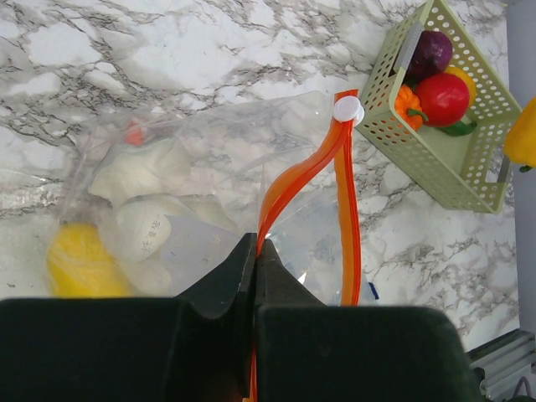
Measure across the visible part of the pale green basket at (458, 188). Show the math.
Real size ≈ 31.7 cm
Edge pixels: (384, 43), (502, 201)
Size in the image = √((502 - 384)² + (201 - 43)²) = 197 px
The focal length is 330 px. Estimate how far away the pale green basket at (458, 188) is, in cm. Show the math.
Distance from the camera = focal length × real size / size in the image = 330 × 31.7 / 197 = 53.1 cm
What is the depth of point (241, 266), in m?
0.103
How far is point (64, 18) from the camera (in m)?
0.302
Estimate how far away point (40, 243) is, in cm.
29.0
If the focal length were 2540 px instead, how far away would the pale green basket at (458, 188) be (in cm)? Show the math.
Distance from the camera = focal length × real size / size in the image = 2540 × 31.7 / 197 = 408.7 cm
